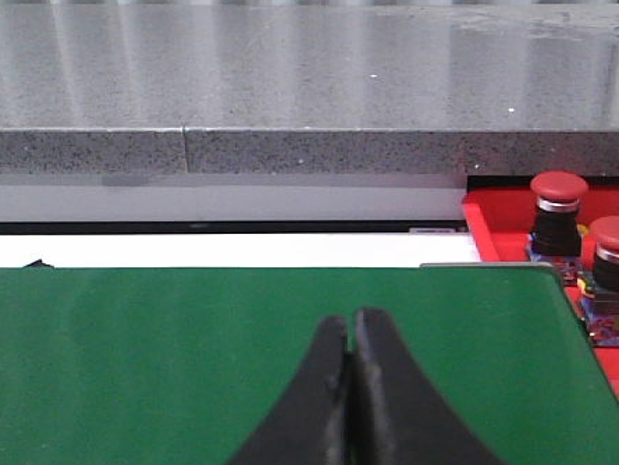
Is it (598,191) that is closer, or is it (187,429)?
(187,429)

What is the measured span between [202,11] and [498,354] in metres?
0.87

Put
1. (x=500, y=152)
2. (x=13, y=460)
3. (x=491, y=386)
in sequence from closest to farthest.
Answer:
(x=13, y=460)
(x=491, y=386)
(x=500, y=152)

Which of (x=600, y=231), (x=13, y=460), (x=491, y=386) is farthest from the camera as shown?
(x=600, y=231)

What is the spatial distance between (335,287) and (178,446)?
0.13 m

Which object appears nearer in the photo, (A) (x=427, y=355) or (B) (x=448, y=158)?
(A) (x=427, y=355)

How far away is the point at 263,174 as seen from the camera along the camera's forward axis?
550 millimetres

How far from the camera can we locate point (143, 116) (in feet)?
1.87

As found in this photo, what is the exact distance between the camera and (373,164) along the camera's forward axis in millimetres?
537

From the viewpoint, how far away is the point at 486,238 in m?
0.49

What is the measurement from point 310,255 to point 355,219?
0.06 metres

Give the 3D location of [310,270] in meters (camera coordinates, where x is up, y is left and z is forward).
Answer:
(-0.021, -0.001, 0.387)

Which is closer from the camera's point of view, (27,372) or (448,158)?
(27,372)

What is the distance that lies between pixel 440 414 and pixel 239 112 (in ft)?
1.69

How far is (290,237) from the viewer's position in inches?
22.49

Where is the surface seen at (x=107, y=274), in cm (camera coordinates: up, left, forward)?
(-2.3, 11.2, 39.2)

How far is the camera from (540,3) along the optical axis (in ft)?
3.55

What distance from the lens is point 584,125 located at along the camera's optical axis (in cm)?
52.0

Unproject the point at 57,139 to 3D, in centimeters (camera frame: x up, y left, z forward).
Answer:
(7.3, 19.6, 54.6)

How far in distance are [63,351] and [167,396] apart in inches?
2.51

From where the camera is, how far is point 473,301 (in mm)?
356

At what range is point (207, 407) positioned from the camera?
29.5 centimetres

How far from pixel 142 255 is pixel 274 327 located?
24.2 centimetres
